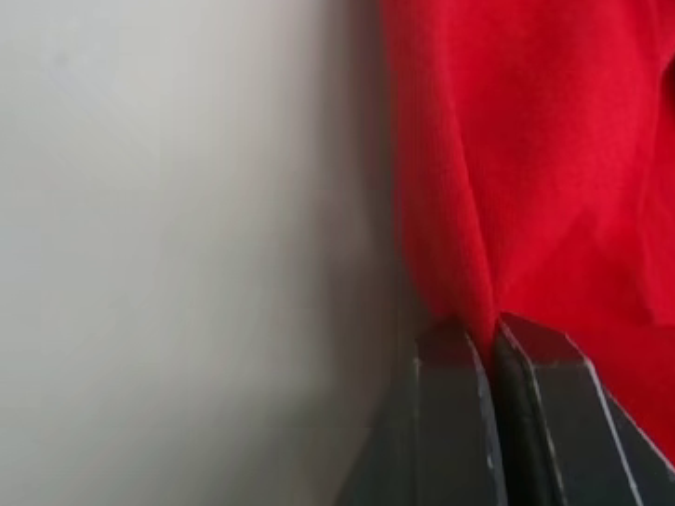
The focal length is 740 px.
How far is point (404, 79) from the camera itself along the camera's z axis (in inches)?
4.23

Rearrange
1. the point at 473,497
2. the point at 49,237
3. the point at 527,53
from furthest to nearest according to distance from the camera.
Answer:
the point at 527,53
the point at 49,237
the point at 473,497

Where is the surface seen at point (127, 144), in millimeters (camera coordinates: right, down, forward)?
(-26, -14, 95)

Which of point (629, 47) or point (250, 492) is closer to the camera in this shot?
point (250, 492)

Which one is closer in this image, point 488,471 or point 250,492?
point 488,471

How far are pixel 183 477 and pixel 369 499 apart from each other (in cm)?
3.1

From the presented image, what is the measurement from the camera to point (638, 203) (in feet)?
0.423

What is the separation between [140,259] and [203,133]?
0.066 ft

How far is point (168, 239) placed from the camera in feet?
0.307

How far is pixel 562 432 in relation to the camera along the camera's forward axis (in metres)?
0.065

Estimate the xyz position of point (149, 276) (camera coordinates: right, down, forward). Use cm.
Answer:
(-2.3, 0.3, 9.1)

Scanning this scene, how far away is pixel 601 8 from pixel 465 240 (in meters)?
0.065

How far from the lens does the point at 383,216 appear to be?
110mm

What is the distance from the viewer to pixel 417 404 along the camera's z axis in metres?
0.068

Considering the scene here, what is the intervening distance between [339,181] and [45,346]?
0.151 feet

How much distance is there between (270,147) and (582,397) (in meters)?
0.056

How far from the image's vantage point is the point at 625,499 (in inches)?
2.33

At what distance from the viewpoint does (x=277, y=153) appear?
0.105 metres

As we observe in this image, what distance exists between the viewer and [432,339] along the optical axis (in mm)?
81

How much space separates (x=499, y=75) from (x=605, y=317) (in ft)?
0.137

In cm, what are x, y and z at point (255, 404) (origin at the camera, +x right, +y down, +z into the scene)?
(-1.0, 1.9, 9.2)

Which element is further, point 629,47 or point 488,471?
point 629,47

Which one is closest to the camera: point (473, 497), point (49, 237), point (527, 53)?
point (473, 497)
